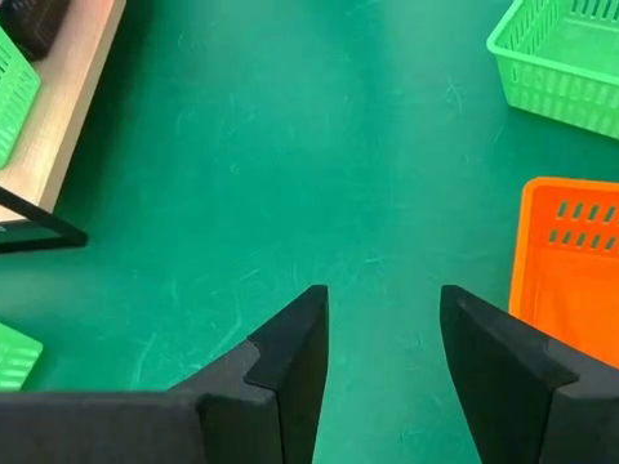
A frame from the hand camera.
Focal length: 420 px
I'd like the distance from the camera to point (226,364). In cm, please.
6.7
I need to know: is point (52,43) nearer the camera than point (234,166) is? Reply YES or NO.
NO
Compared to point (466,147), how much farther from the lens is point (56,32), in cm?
12.1
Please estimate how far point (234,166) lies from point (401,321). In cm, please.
17.7
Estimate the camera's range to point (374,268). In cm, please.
25.9
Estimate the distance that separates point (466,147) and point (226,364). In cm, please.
25.2
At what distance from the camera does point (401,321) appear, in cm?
23.9
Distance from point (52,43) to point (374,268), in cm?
35.4
